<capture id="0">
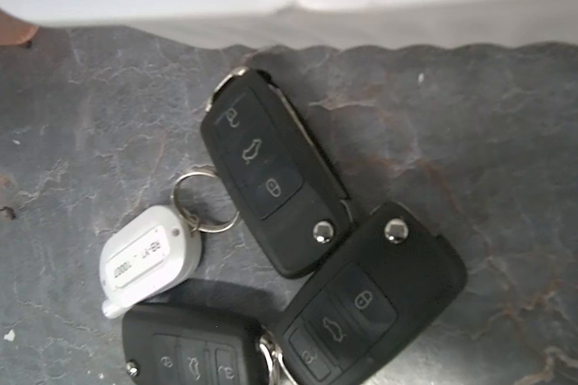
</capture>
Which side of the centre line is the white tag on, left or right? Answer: left
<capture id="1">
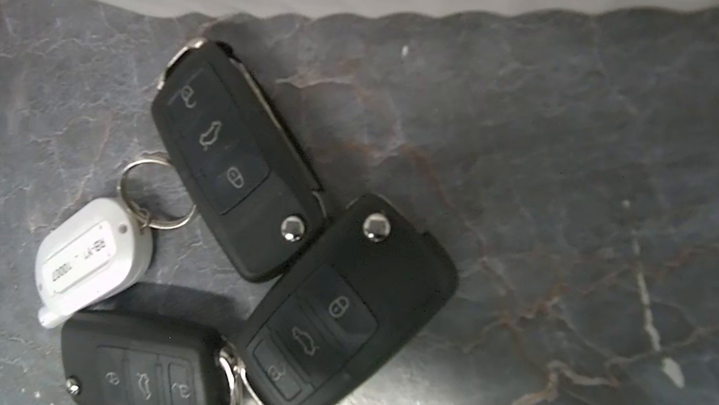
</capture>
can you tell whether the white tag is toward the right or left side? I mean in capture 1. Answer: left
